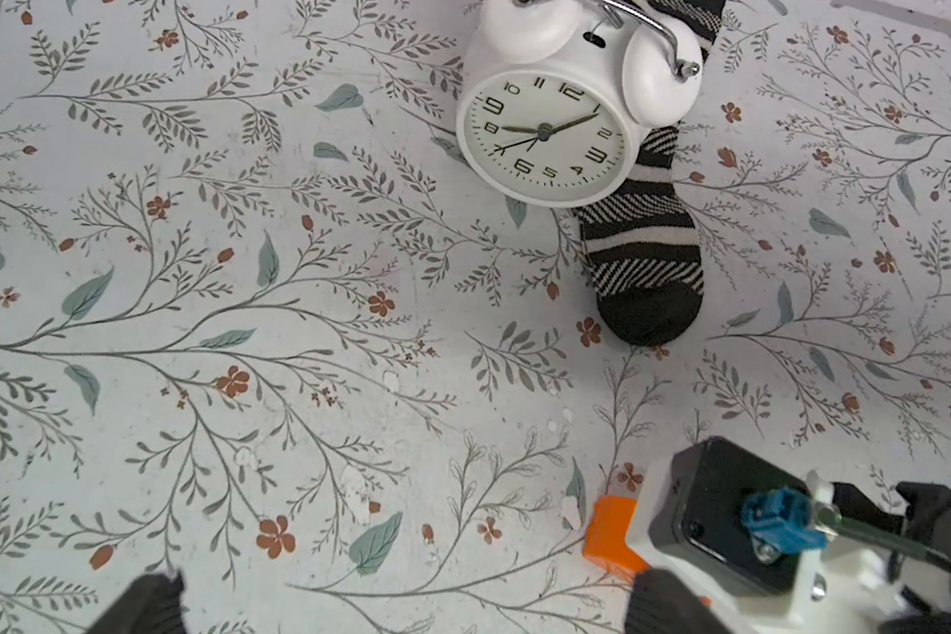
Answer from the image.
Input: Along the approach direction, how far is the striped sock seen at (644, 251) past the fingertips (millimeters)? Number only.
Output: 283
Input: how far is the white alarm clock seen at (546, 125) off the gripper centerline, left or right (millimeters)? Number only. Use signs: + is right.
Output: 69
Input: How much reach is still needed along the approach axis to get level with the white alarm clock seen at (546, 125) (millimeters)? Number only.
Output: 274
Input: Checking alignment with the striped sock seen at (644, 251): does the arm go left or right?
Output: right
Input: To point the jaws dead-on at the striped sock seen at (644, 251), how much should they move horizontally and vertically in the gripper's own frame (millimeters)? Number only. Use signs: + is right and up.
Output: (138, -85)
